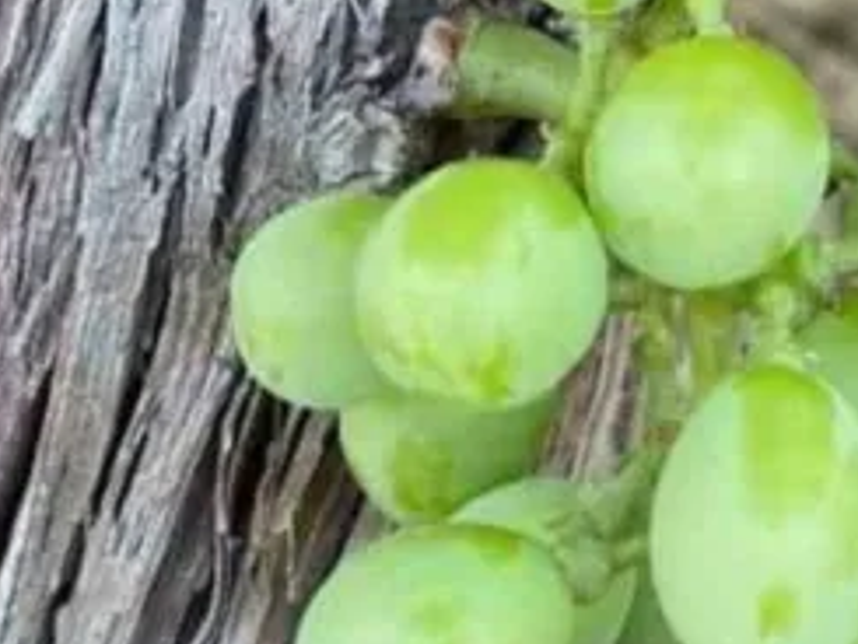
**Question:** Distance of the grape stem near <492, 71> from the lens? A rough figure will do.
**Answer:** Its depth is about 0.33 m.

